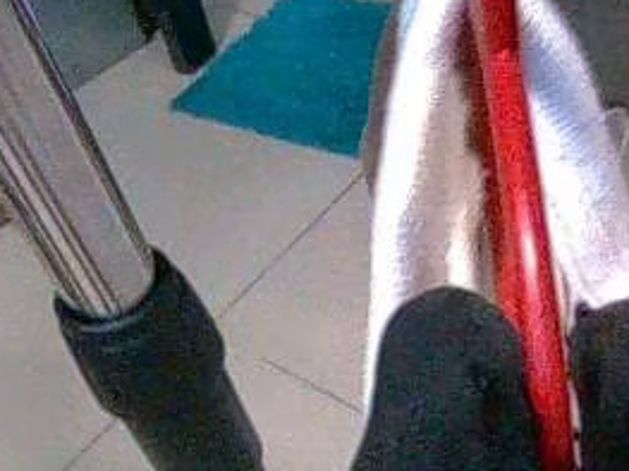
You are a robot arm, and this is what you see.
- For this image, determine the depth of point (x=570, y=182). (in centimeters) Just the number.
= 11.3
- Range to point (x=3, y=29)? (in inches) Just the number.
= 6.6
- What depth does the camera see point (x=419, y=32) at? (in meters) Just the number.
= 0.119
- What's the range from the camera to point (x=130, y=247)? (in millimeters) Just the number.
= 205
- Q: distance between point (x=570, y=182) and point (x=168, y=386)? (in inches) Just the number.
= 5.3
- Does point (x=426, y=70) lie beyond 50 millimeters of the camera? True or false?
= true
